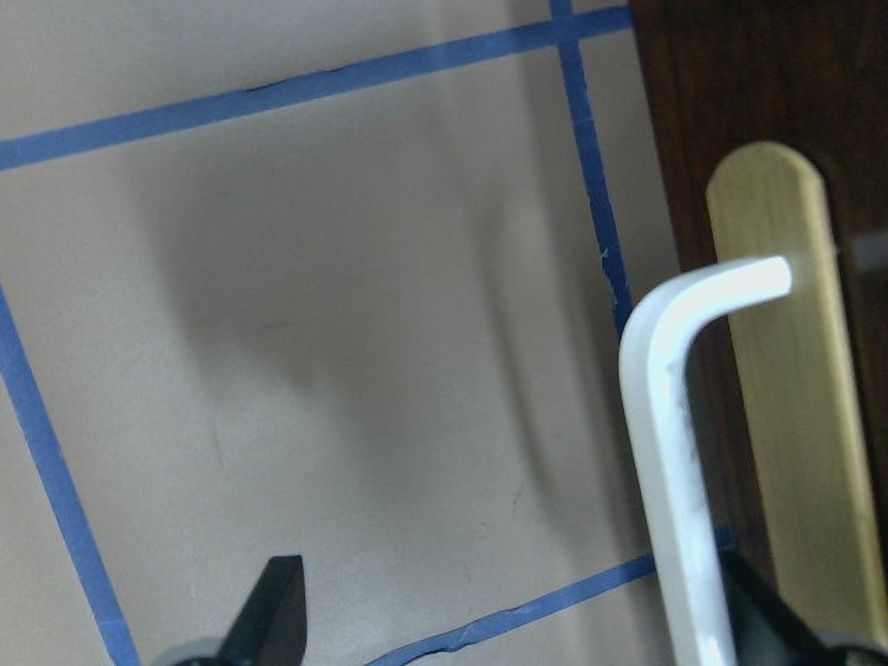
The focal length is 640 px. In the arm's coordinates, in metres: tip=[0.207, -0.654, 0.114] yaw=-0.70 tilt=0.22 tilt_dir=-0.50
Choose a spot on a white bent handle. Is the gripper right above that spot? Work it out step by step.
White bent handle: at (668, 319)
Where the gripper would land: (419, 452)
Error right in the image ≈ 0.036 m
Error up in the image ≈ 0.062 m
Image right, in the arm's axes = (cos(yaw), sin(yaw)) = (cos(-0.70), sin(-0.70)) = (0.765, -0.644)
Image up, in the arm's axes = (-sin(yaw), cos(yaw)) = (0.644, 0.765)
Move = error right · image right + error up · image up = 0.036 · (0.765, -0.644) + 0.062 · (0.644, 0.765) = (0.067, 0.024) m
New position = tip + move = (0.207, -0.654) + (0.067, 0.024) = (0.274, -0.630) m
Distance to move = √(0.067² + 0.024²) = 0.071 m
Lined up (within 0.02 m)? 0.071 ≥ 0.02, so no
